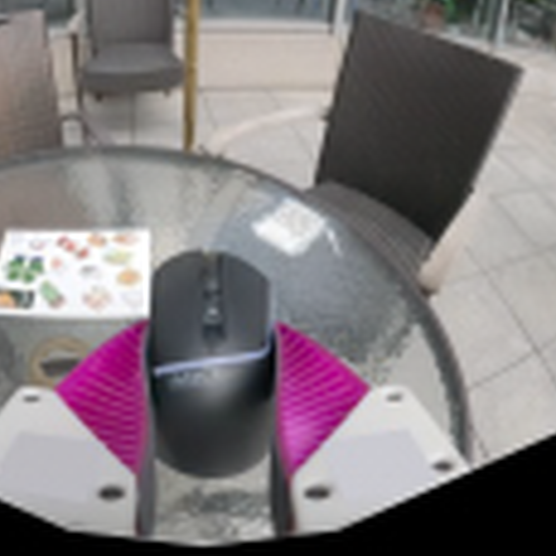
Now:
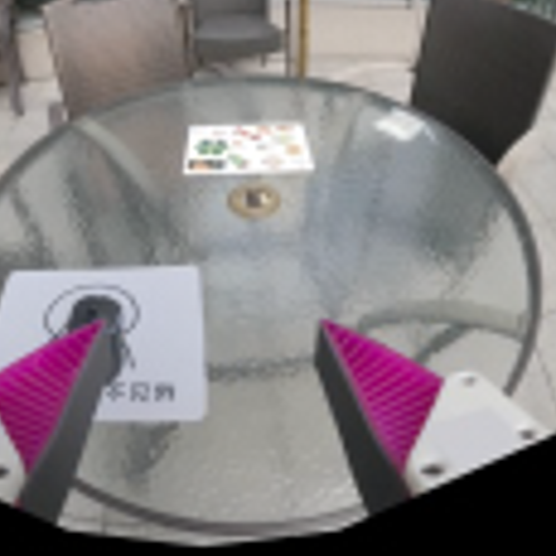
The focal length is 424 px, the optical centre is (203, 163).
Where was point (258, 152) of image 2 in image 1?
[81, 280]
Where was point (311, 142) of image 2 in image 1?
[155, 262]
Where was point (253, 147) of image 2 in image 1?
[77, 271]
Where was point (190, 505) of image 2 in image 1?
out of view
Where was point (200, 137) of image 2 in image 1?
[14, 251]
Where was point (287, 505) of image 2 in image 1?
out of view
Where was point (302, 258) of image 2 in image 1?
hidden
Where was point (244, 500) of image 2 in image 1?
out of view
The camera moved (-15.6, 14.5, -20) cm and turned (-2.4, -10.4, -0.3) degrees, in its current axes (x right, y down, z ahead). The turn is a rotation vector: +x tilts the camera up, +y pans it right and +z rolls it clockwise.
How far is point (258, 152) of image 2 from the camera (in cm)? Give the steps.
In image 1: (81, 280)
Lens distortion: too large to triangulate
Estimated depth: about 73.8 cm
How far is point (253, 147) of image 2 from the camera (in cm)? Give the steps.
In image 1: (77, 271)
Lens distortion: too large to triangulate
Estimated depth: about 74.8 cm
